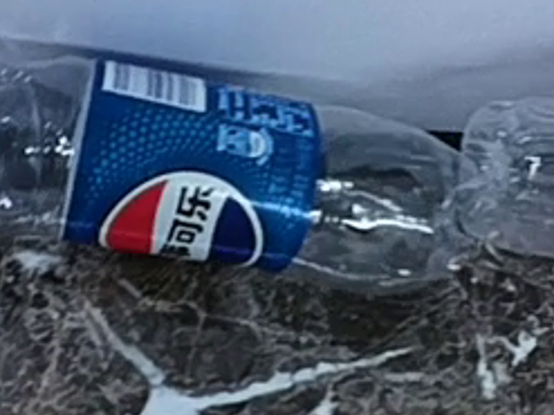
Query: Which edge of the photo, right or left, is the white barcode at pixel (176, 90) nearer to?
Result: Left
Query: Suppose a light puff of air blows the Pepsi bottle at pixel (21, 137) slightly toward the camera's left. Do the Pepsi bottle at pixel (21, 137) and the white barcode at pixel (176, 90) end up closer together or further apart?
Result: Further apart
